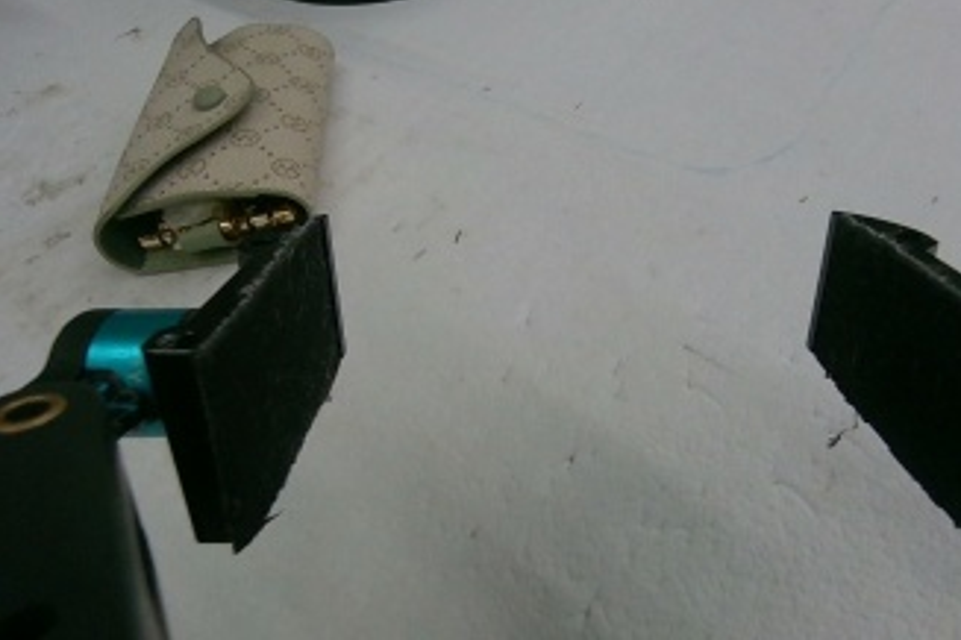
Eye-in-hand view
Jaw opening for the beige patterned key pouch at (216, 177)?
Somewhere near 6.1 centimetres.
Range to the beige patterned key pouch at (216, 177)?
About 18.5 centimetres.
